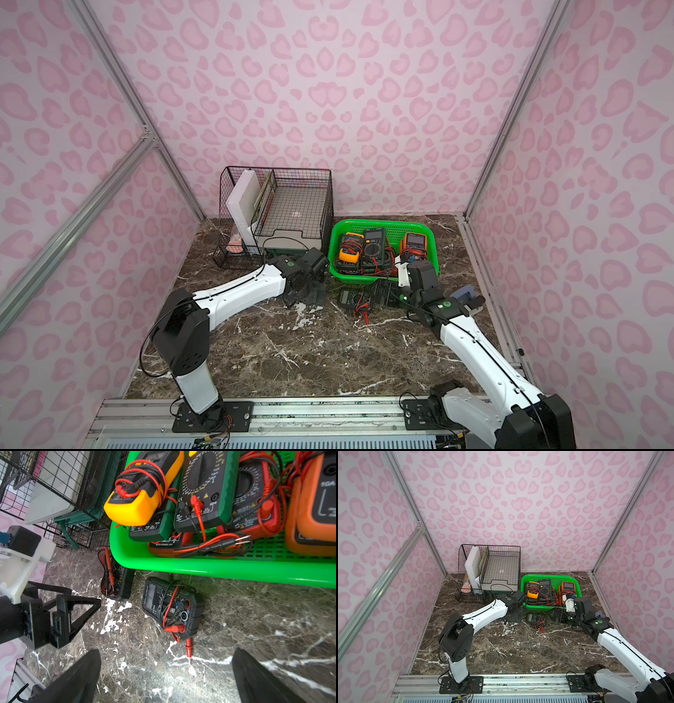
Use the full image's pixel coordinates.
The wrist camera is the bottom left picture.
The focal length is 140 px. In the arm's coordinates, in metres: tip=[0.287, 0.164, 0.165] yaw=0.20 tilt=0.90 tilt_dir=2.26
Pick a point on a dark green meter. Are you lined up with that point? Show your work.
Dark green meter: at (204, 488)
Where the gripper would land if it went straight down: (216, 639)
Error right in the image ≈ 0.024 m (as if seen from straight overhead; perspective puts the point's pixel left of the landing spot)
Error up in the image ≈ 0.172 m
Image right, in the arm's axes = (cos(yaw), sin(yaw)) = (cos(0.20), sin(0.20)) = (0.980, 0.199)
Image up, in the arm's axes = (-sin(yaw), cos(yaw)) = (-0.199, 0.980)
Move = error right × image right + error up × image up = 0.024 × (0.980, 0.199) + 0.172 × (-0.199, 0.980) = (-0.011, 0.173) m
Goal = tip + move = (0.287, 0.164) + (-0.011, 0.173) = (0.276, 0.337) m
Length of the move = √((-0.011)² + 0.173²) = 0.173 m
Lined up (within 0.02 m)? 0.173 ≥ 0.02, so no
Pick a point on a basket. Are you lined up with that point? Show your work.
Basket: at (249, 573)
Where the gripper would land if it went straight down: (216, 639)
Error right in the image ≈ 0.057 m
Error up in the image ≈ 0.062 m
Image right, in the arm's axes = (cos(yaw), sin(yaw)) = (cos(0.20), sin(0.20)) = (0.980, 0.199)
Image up, in the arm's axes = (-sin(yaw), cos(yaw)) = (-0.199, 0.980)
Move = error right × image right + error up × image up = 0.057 × (0.980, 0.199) + 0.062 × (-0.199, 0.980) = (0.044, 0.072) m
Goal = tip + move = (0.287, 0.164) + (0.044, 0.072) = (0.331, 0.236) m
Length of the move = √(0.044² + 0.072²) = 0.084 m
Lined up (within 0.02 m)? 0.084 ≥ 0.02, so no
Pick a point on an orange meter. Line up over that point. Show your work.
Orange meter: at (325, 505)
Where the gripper would land if it went straight down: (216, 639)
Error right in the image ≈ 0.115 m
Error up in the image ≈ 0.104 m
Image right, in the arm's axes = (cos(yaw), sin(yaw)) = (cos(0.20), sin(0.20)) = (0.980, 0.199)
Image up, in the arm's axes = (-sin(yaw), cos(yaw)) = (-0.199, 0.980)
Move = error right × image right + error up × image up = 0.115 × (0.980, 0.199) + 0.104 × (-0.199, 0.980) = (0.092, 0.125) m
Goal = tip + move = (0.287, 0.164) + (0.092, 0.125) = (0.379, 0.289) m
Length of the move = √(0.092² + 0.125²) = 0.155 m
Already lined up (within 0.02 m)? 0.155 ≥ 0.02, so no
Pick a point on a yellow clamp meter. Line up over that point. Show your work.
Yellow clamp meter: at (140, 501)
Where the gripper would land if it went straight down: (216, 639)
Error right in the image ≈ -0.042 m
Error up in the image ≈ 0.150 m
Image right, in the arm's axes = (cos(yaw), sin(yaw)) = (cos(0.20), sin(0.20)) = (0.980, 0.199)
Image up, in the arm's axes = (-sin(yaw), cos(yaw)) = (-0.199, 0.980)
Move = error right × image right + error up × image up = -0.042 × (0.980, 0.199) + 0.150 × (-0.199, 0.980) = (-0.071, 0.139) m
Goal = tip + move = (0.287, 0.164) + (-0.071, 0.139) = (0.216, 0.303) m
Length of the move = √((-0.071)² + 0.139²) = 0.156 m
Already lined up (within 0.02 m)? 0.156 ≥ 0.02, so no
